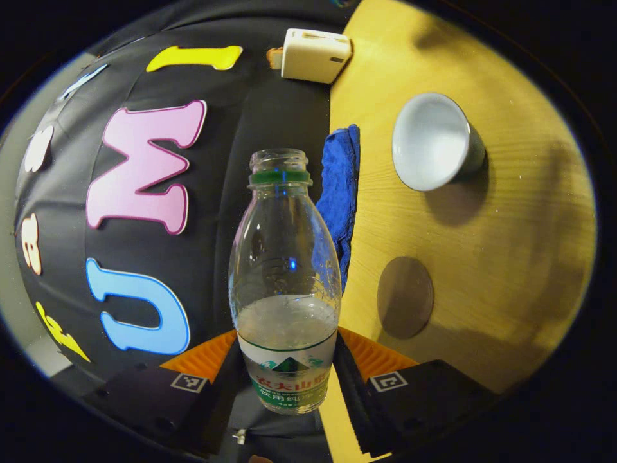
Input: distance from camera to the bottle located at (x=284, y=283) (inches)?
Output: 3.5 in
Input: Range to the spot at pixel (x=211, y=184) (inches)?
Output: 15.8 in
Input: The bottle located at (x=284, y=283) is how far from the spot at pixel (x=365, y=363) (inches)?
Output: 2.6 in
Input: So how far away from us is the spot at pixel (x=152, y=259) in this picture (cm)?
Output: 36.6 cm
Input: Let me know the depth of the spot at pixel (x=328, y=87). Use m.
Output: 0.481 m
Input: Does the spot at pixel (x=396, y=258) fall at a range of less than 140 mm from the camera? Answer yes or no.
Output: No
